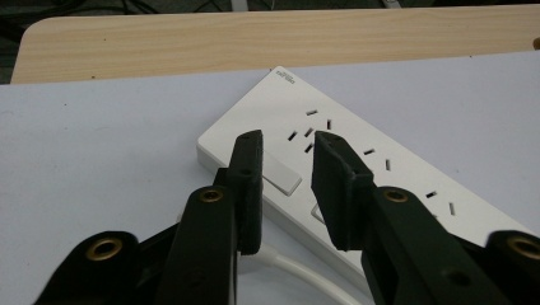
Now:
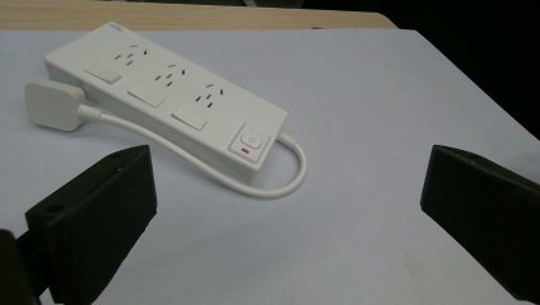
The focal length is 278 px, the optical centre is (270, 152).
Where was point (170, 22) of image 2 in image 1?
[333, 41]
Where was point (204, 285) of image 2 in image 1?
out of view
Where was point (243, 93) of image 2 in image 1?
[487, 211]
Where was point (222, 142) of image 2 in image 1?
out of view
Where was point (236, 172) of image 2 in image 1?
out of view
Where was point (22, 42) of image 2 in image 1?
[168, 97]
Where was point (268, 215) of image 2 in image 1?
out of view
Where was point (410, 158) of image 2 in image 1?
out of view
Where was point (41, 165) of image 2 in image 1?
out of view
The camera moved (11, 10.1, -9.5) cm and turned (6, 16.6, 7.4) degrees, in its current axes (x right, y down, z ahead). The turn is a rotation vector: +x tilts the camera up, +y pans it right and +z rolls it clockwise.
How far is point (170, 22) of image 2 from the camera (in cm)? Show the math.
Same point in image 1: (333, 41)
Lens distortion: small
With the camera's turn undone = (333, 41) rotated by (-6, -16.6, -7.4) degrees = (239, 73)
Disparity in x = 239 - 170 = 69 px
Pixels from centre = 239 - 270 = -31 px
Depth = (focal length × move right - pixels from centre × move ahead) / disparity = (278 × 11 - (-31) × (-9.5)) / 69 = (3058 - 294.5) / 69 = 2763.5 / 69 = 40.1 cm
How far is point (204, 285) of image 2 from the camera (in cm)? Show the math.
Same point in image 1: out of view, so can't triangulate
Depth ≈ 19.5 cm
